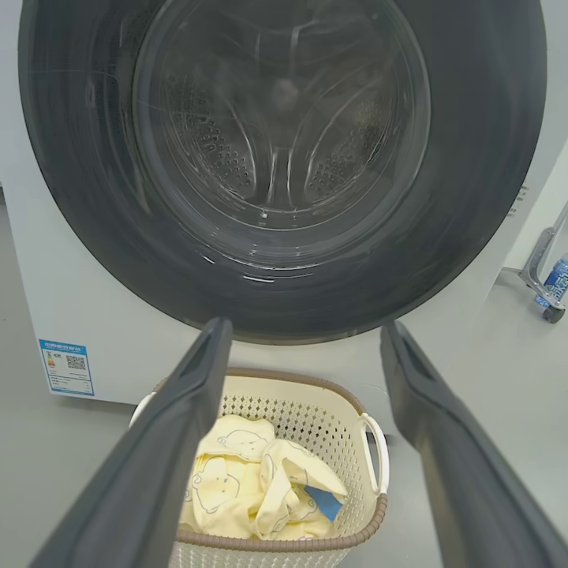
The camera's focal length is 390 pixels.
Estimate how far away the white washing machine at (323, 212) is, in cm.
41.5
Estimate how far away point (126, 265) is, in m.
0.43
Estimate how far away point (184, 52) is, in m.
0.37
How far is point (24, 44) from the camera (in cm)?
31.9
